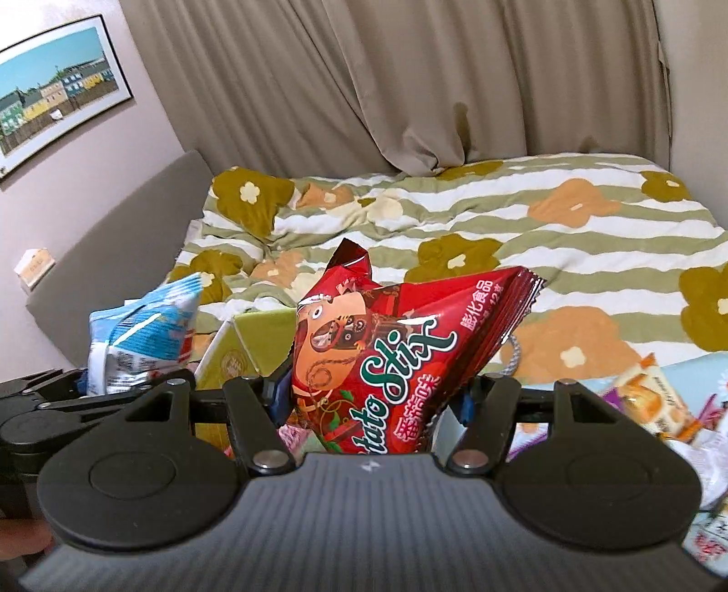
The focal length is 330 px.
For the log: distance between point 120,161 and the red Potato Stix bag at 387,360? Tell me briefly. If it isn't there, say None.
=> Just about 1.506 m.
